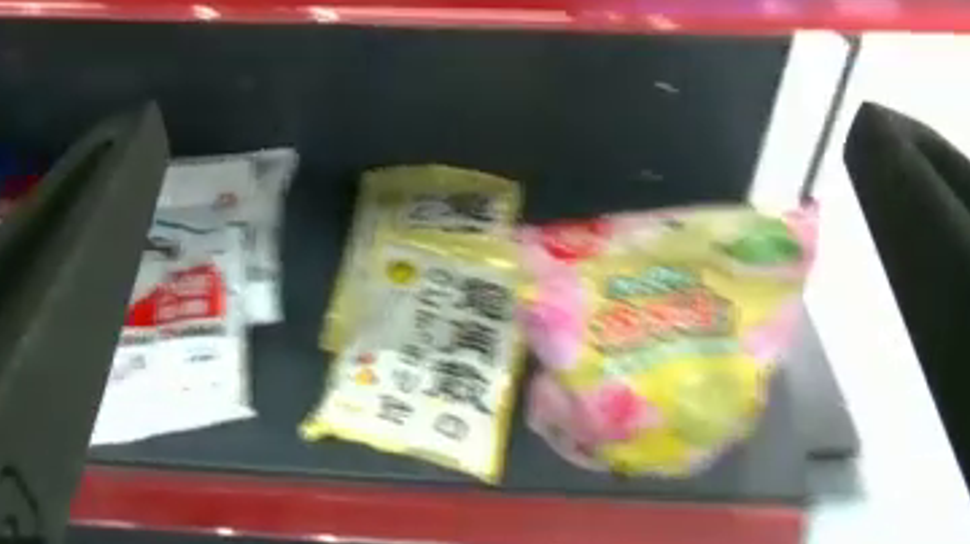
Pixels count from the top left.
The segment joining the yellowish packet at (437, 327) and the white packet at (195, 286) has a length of 18.1 cm.
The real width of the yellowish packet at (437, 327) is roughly 11.9 cm.
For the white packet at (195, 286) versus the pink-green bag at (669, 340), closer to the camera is the pink-green bag.
